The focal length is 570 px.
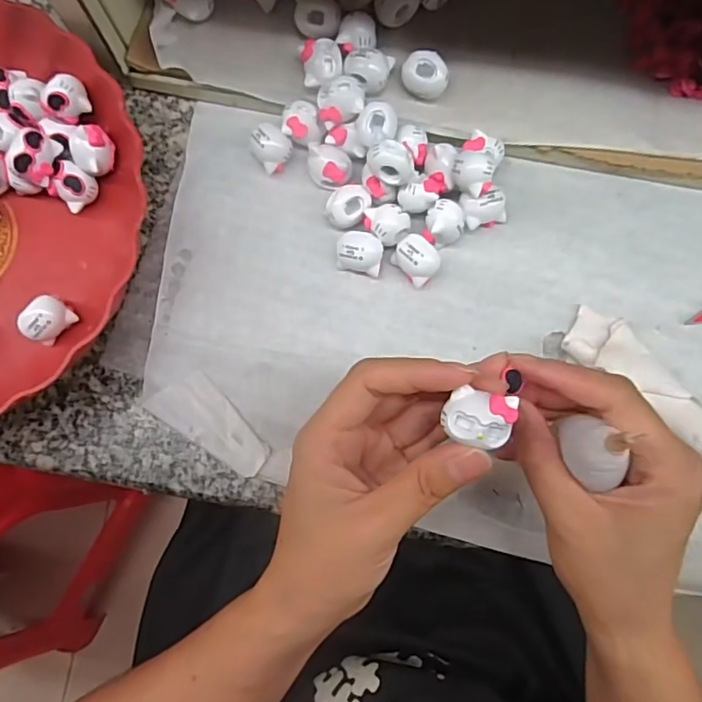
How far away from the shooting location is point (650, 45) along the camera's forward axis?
1.053 feet

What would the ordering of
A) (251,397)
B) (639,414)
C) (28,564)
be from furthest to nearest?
1. (28,564)
2. (251,397)
3. (639,414)

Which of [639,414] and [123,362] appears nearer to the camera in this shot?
[639,414]

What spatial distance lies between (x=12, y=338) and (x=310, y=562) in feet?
0.728

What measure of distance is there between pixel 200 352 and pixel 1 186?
14.9cm

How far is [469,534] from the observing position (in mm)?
289

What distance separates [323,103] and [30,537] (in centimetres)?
105.8

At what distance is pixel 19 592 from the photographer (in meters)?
1.061

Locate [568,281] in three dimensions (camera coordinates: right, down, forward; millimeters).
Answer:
(121, -38, 315)

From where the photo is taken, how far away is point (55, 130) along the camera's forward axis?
0.321m

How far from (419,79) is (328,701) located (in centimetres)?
32.7

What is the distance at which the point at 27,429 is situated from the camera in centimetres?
30.8

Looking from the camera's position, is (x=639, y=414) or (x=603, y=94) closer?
(x=639, y=414)

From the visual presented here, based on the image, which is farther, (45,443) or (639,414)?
(45,443)

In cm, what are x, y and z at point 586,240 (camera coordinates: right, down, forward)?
(13.2, -6.2, 31.9)

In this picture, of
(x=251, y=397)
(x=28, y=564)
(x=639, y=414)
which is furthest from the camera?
(x=28, y=564)

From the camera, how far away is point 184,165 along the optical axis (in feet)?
1.101

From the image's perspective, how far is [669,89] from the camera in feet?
1.057

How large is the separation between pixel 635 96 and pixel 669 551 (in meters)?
0.251

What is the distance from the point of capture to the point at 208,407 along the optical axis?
11.80 inches

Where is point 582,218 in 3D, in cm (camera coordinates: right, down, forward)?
(13.1, -7.5, 32.2)

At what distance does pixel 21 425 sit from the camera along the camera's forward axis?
309 millimetres

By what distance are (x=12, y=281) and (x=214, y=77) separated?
0.540 ft
